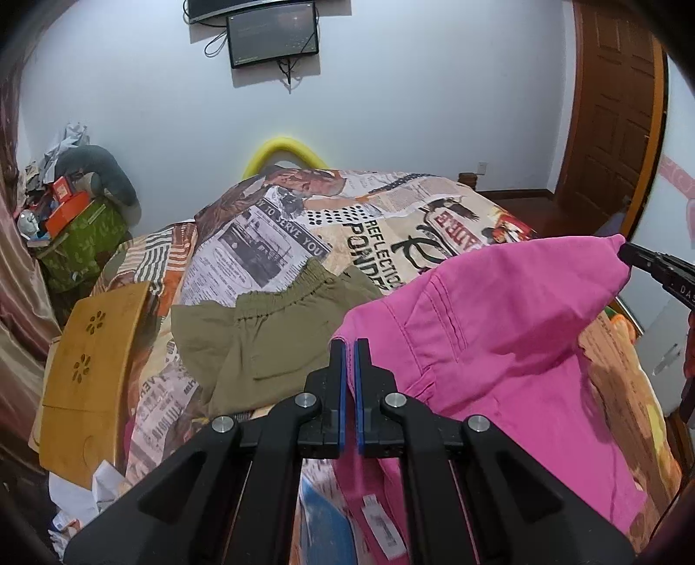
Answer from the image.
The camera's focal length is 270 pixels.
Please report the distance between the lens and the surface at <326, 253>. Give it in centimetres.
About 49.1 centimetres
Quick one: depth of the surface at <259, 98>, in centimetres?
About 100.5 centimetres
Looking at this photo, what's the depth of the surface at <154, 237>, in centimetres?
About 72.6 centimetres
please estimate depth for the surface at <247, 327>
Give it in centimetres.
About 36.7 centimetres
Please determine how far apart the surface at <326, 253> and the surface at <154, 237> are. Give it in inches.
About 26.6 inches
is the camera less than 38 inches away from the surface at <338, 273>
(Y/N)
Y
